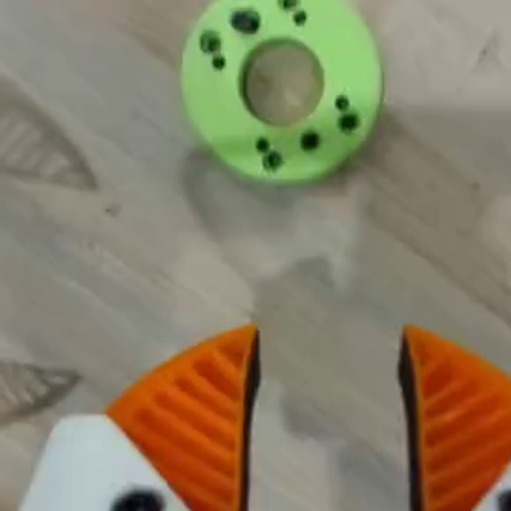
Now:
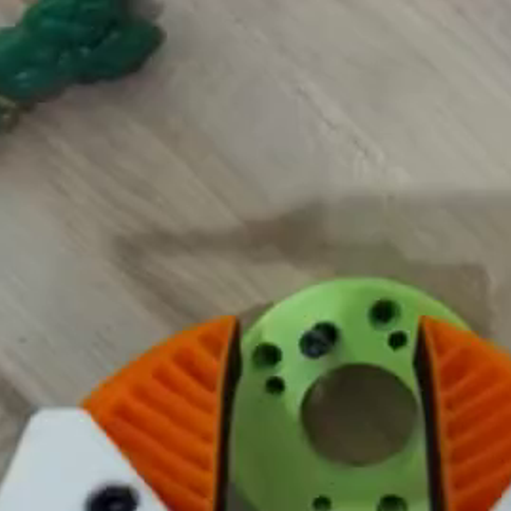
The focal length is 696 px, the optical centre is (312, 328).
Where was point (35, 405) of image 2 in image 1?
[49, 113]
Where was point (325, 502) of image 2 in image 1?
[266, 146]
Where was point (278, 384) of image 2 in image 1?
[220, 57]
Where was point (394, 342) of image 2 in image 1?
[298, 19]
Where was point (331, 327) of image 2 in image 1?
[251, 9]
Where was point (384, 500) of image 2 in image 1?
[307, 141]
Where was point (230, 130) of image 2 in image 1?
out of view
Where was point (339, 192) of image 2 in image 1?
out of view
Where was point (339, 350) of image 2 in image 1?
[259, 25]
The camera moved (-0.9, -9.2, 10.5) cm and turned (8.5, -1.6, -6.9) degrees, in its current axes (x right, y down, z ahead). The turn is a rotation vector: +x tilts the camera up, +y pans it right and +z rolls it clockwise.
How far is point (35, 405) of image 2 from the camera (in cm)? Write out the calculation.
Same point in image 1: (49, 113)
Lens distortion: small
Without the rotation = (49, 113) rotated by (-8.5, 1.6, 6.9) degrees = (100, 196)
Shift in y = 196 − 405 = -209 px
Pixels from centre = 196 − 328 = -132 px
Depth = (focal length × move down − pixels from centre × move ahead) / shift = (696 × (-9.2) − (-132) × 10.5) / (-209) = (-6403.2 − (-1386)) / (-209) = -5017.2 / (-209) = 24.0 cm
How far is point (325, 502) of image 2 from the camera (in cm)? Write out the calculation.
Same point in image 1: (266, 146)
Lens distortion: small
Without the rotation = (266, 146) rotated by (-8.5, 1.6, 6.9) degrees = (302, 250)
Shift in y = 250 − 502 = -252 px
Pixels from centre = 250 − 328 = -78 px
Depth = (focal length × move down − pixels from centre × move ahead) / shift = (696 × (-9.2) − (-78) × 10.5) / (-252) = (-6403.2 − (-819)) / (-252) = -5584.2 / (-252) = 22.2 cm
